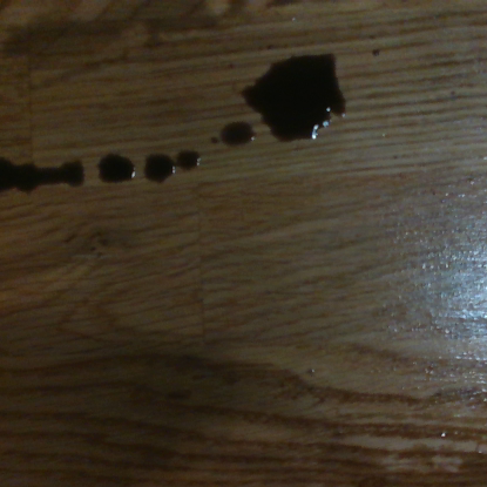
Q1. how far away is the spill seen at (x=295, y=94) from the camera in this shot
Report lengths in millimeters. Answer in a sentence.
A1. In this image, the depth of the spill seen at (x=295, y=94) is roughly 215 millimeters.

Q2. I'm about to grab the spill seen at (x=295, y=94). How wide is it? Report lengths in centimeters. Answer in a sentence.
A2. The width of the spill seen at (x=295, y=94) is 2.6 centimeters.

